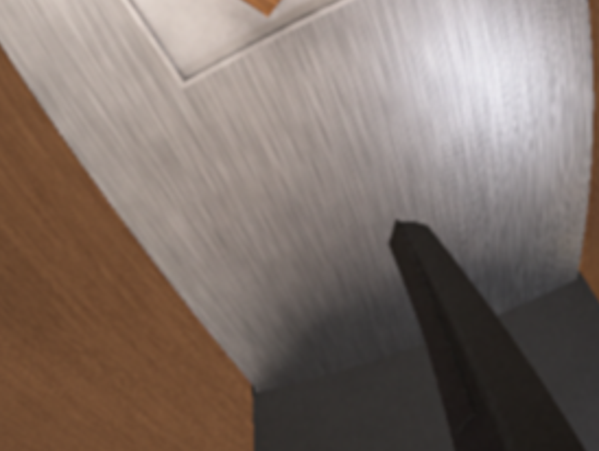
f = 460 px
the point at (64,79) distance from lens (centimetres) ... 33.9
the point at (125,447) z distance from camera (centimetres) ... 215.2
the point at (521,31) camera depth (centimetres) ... 37.0
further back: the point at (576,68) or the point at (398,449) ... point at (398,449)
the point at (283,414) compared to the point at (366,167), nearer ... point at (366,167)
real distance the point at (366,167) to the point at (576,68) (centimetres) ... 24.6
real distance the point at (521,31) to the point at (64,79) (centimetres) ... 40.9
